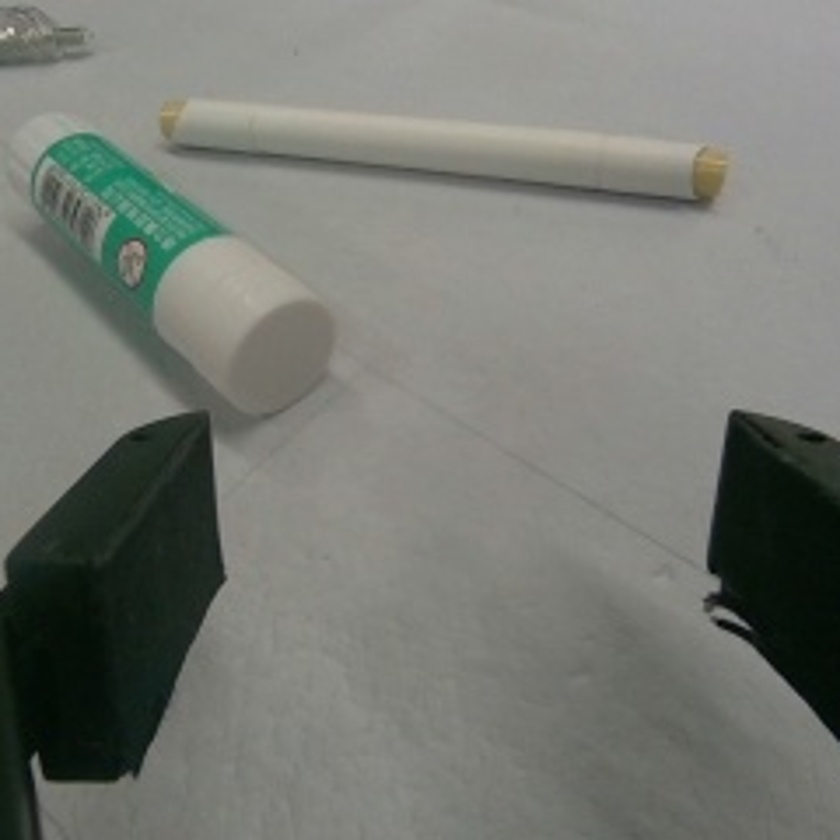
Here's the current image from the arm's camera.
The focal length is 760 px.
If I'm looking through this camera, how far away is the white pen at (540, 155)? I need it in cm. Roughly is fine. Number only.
18
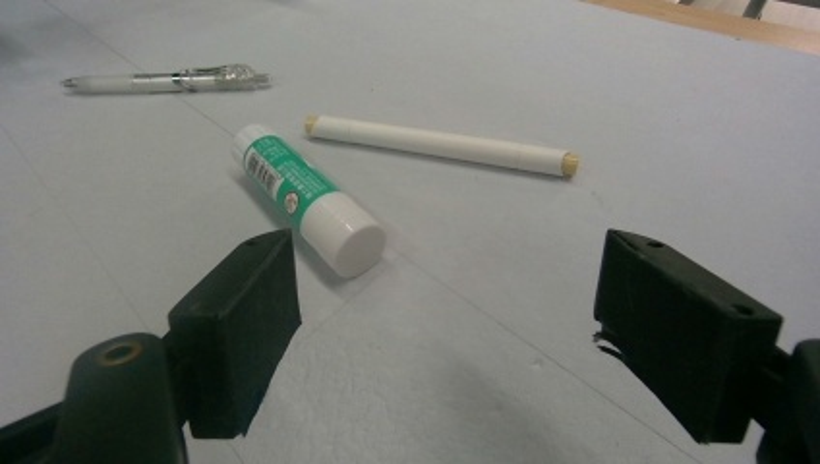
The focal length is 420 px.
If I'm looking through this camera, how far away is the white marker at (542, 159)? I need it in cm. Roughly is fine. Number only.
20
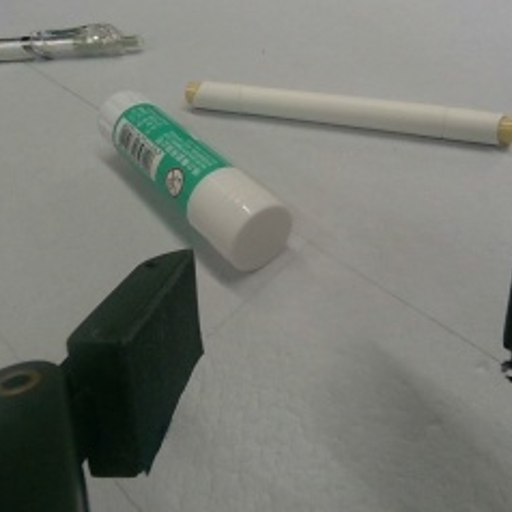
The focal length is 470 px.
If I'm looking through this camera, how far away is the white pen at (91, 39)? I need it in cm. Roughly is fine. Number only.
26
